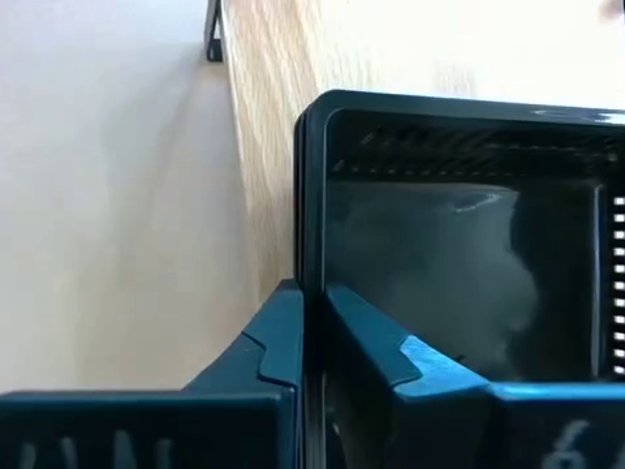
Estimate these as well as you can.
Work out which of the light wooden shelf located at (264, 170) and the surface at (297, 373) is closer to the camera.
A: the light wooden shelf located at (264, 170) B: the surface at (297, 373)

B: the surface at (297, 373)

The surface at (184, 232) and the surface at (259, 347): which of them is farther from the lens?
A: the surface at (184, 232) B: the surface at (259, 347)

A: the surface at (184, 232)

Depth of the surface at (18, 193) minus depth of the surface at (495, 151)?
A: 1.3 centimetres B: 3.2 centimetres C: 2.0 centimetres D: 0.8 centimetres

B: 3.2 centimetres

Which one is more in the foreground, the surface at (43, 278) or the surface at (401, 166)?
A: the surface at (43, 278) B: the surface at (401, 166)

B: the surface at (401, 166)

Compute the depth of the black perforated plastic basket located at (478, 248) in camera coordinates.
A: 9.4 centimetres B: 17.2 centimetres C: 2.8 centimetres D: 5.1 centimetres

B: 17.2 centimetres

